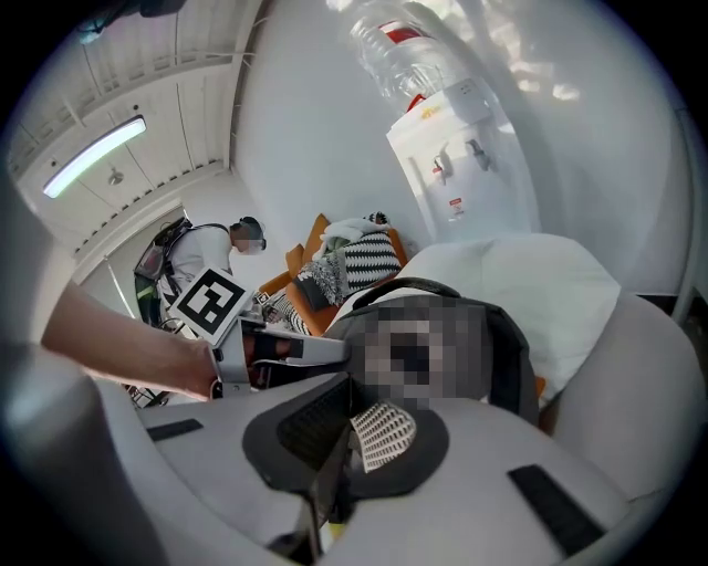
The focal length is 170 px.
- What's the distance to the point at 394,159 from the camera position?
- 66.8 centimeters
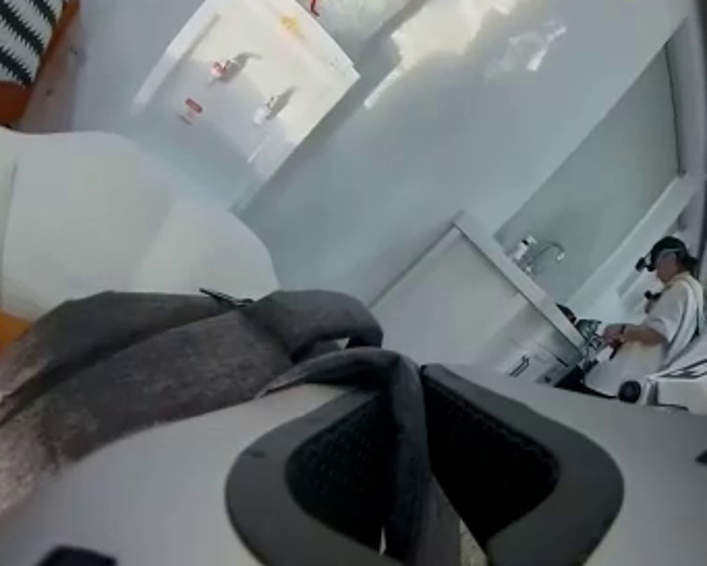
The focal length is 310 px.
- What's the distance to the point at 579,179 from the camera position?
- 140.6 centimeters
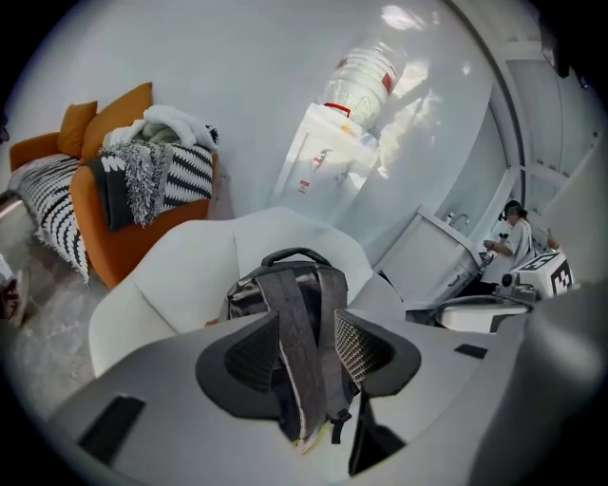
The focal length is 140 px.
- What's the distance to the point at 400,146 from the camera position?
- 68.3 centimeters
